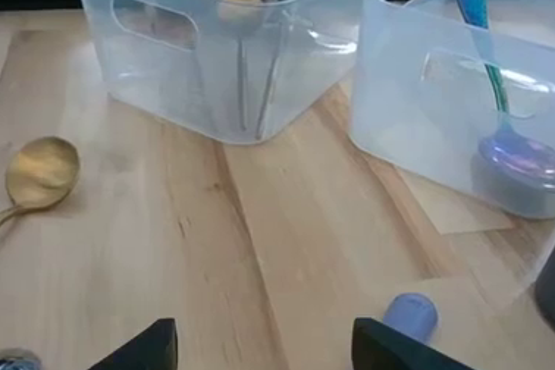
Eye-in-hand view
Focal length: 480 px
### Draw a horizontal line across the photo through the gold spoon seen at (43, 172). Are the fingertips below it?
yes

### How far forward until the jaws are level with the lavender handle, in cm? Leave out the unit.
7.3

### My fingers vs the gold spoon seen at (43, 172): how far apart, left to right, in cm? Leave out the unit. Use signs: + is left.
9.8

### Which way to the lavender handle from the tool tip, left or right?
right

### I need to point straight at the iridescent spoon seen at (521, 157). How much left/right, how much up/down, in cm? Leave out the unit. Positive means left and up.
(-12.6, 2.1)

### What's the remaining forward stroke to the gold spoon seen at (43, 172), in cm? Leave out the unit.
13.0

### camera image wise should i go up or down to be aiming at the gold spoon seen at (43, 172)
up

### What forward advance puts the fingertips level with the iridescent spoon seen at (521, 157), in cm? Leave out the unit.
12.5

